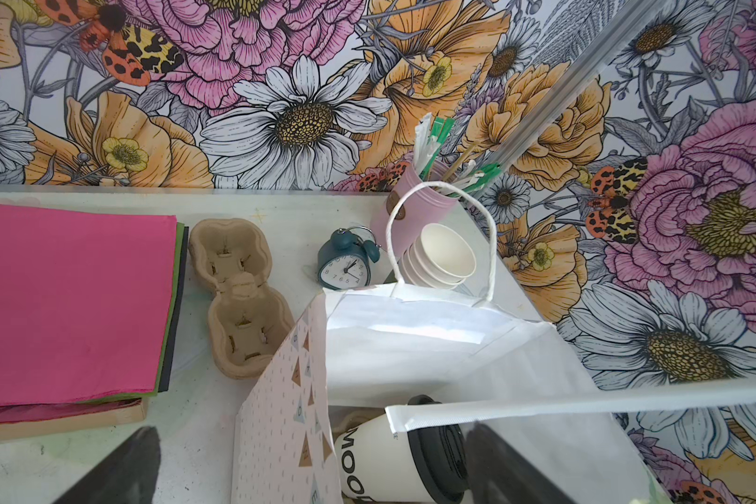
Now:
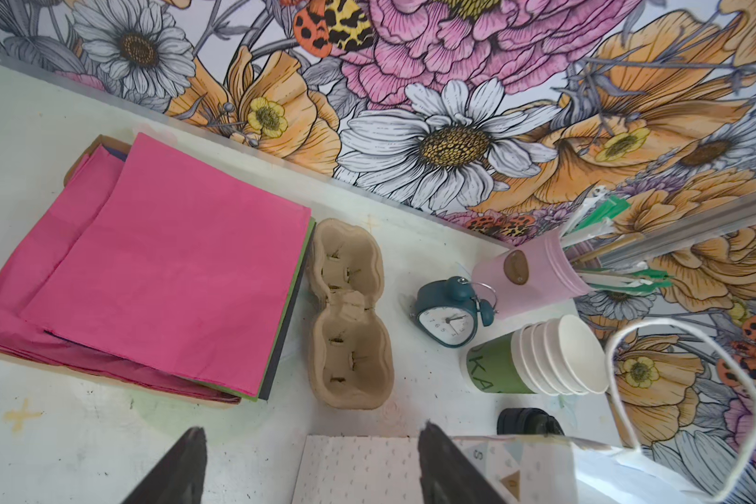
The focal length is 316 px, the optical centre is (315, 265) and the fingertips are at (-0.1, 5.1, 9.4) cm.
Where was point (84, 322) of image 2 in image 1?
out of view
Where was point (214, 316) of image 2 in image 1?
[100, 337]
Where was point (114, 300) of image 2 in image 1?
out of view
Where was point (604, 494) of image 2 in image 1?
[455, 341]
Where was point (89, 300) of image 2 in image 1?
out of view
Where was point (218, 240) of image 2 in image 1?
[90, 271]
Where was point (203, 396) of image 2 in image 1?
[103, 409]
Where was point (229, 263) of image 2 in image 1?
[106, 287]
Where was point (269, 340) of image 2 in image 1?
[159, 338]
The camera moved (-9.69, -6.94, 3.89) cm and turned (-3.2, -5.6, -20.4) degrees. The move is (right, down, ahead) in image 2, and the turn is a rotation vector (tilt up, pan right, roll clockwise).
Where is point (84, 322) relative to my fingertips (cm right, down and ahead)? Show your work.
Same point in image 1: out of view, so can't triangulate
Depth: about 26.3 cm
Right of the camera: about -19.2 cm
Down from the camera: about 4.4 cm
Offset = (right, down, depth) - fingertips = (-19.2, 4.4, 26.3) - (-0.1, 5.1, 9.4) = (-19.1, -0.7, 16.9) cm
Would the fingertips close on that exact spot? no
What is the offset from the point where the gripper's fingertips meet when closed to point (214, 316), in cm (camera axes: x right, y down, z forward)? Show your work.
Same point in image 1: (100, 337)
Lens distortion: small
With the camera's turn undone = (100, 337) rotated by (3.2, 5.6, 20.4) degrees = (135, 246)
Disparity in x = 135 - 214 = -79 px
Pixels from centre = 135 - 315 = -180 px
Depth = (focal length * move right - pixels from centre * move ahead) / disparity = (316 * (-9.69) - (-180) * 3.89) / (-79) = (-3062.04 - (-700.2)) / (-79) = -2361.84 / (-79) = 29.9 cm
Right of the camera: about -9.5 cm
Down from the camera: about 4.5 cm
Offset = (right, down, depth) - fingertips = (-9.5, 4.5, 29.9) - (-0.1, 5.1, 9.4) = (-9.4, -0.6, 20.5) cm
Would the fingertips close on that exact spot? no
